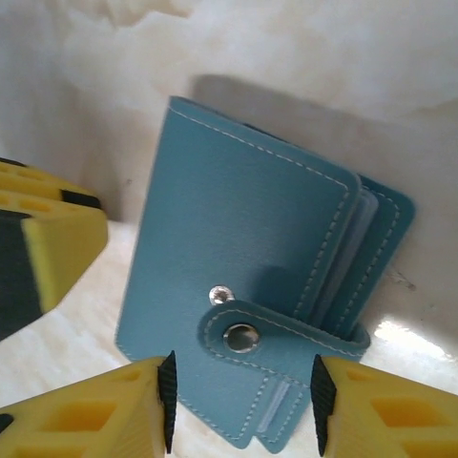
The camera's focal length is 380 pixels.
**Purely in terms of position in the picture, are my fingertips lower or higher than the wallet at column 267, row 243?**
lower

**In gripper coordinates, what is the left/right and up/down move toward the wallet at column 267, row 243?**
right: 1 centimetre / up: 2 centimetres

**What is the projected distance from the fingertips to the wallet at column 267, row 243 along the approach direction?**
about 3 centimetres

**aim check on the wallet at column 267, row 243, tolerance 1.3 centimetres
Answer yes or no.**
no

